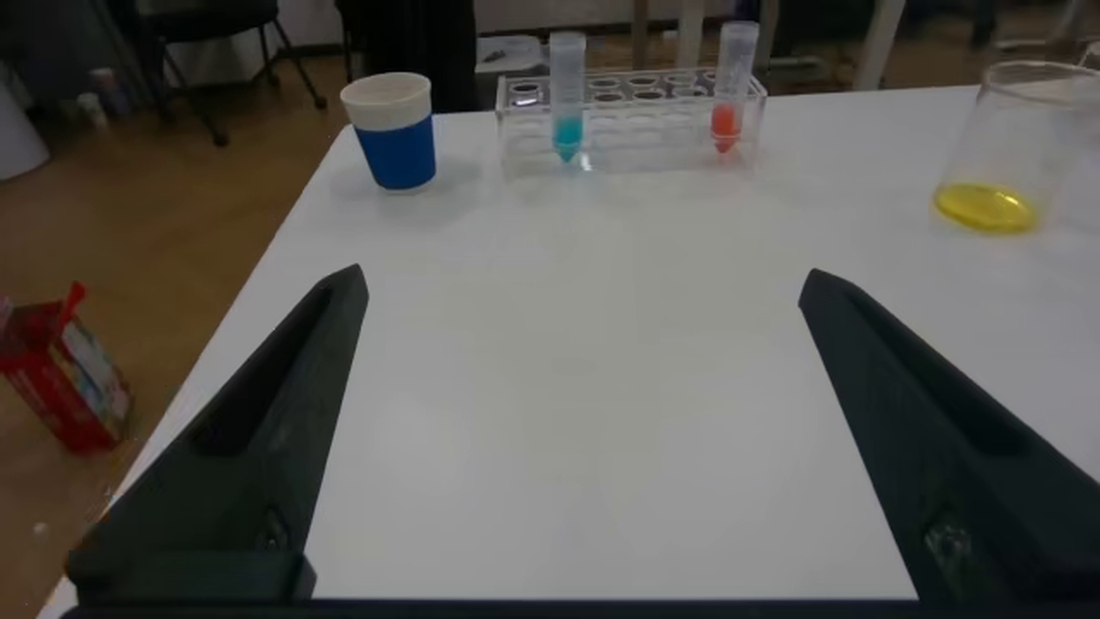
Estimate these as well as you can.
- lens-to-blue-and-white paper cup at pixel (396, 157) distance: 49 cm
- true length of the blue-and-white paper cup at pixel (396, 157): 10 cm
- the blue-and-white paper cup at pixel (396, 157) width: 6 cm
